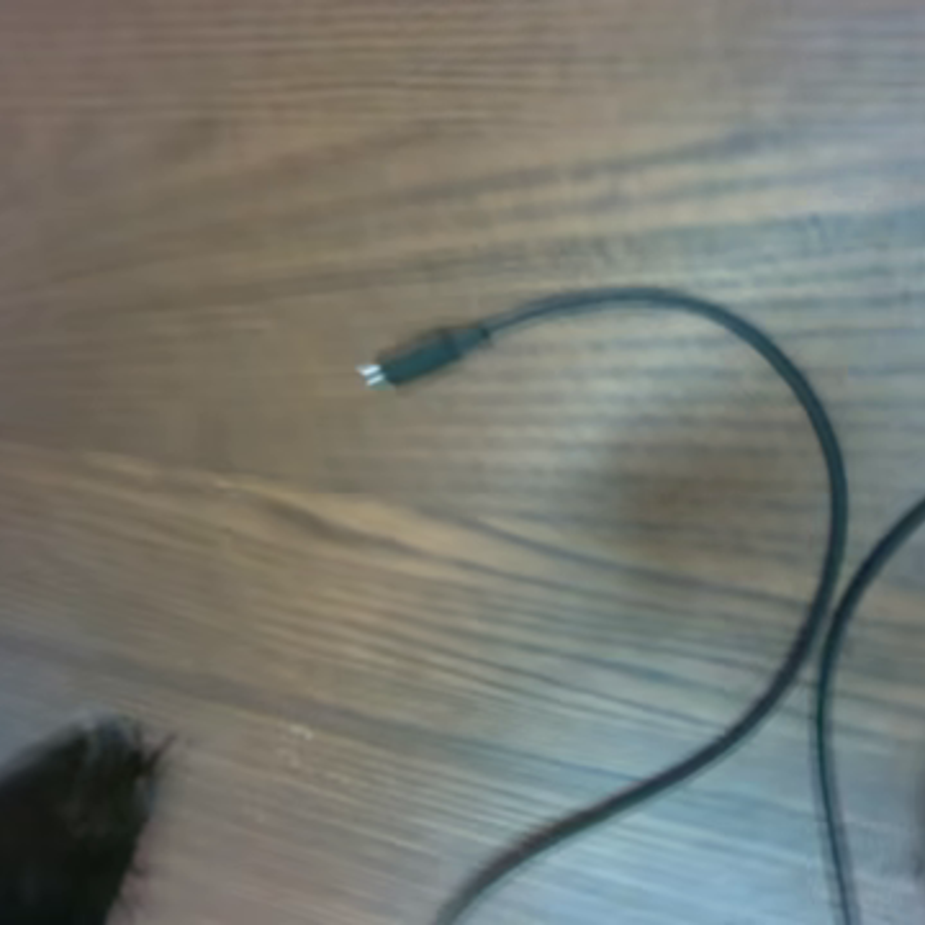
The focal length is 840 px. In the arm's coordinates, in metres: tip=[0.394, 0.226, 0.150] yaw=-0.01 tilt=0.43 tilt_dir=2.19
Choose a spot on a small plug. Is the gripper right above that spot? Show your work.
Small plug: pixel (438, 348)
Going straight down, the gripper lands at: (692, 534)
Offset right in the image ~ -0.081 m
Offset up in the image ~ 0.055 m
Image right, in the arm's axes = (cos(yaw), sin(yaw)) = (cos(-0.01), sin(-0.01)) = (1.000, -0.010)
Image up, in the arm's axes = (-sin(yaw), cos(yaw)) = (0.010, 1.000)
Move = offset right * image right + offset up * image up = -0.081 * (1.000, -0.010) + 0.055 * (0.010, 1.000) = (-0.080, 0.056) m
Target = tip + move = (0.394, 0.226) + (-0.080, 0.056) = (0.314, 0.282) m
Distance to move = sqrt((-0.080)**2 + 0.056**2) = 0.098 m
Lined up (within 0.02 m)? 0.098 >= 0.02, so no
